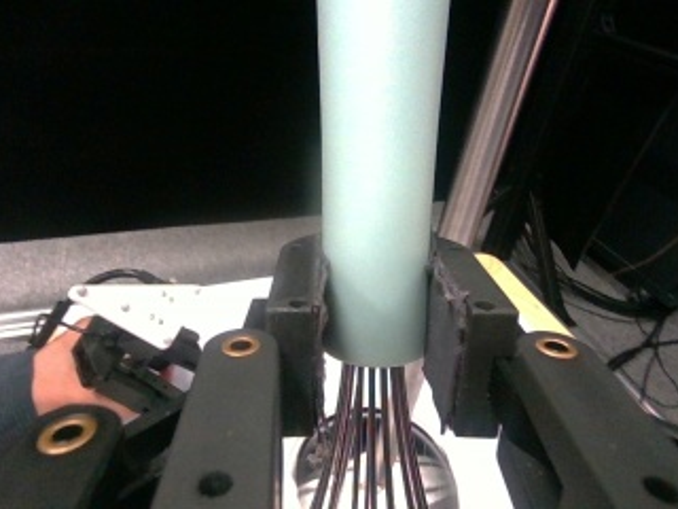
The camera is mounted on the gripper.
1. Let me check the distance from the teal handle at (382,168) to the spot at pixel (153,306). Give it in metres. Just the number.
0.26
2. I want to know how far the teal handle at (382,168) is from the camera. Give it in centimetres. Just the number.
9
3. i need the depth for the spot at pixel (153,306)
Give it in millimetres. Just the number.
305
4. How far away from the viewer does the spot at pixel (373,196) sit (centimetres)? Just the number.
9
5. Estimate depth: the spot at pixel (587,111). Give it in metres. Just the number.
1.30
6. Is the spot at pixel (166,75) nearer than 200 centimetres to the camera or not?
Yes
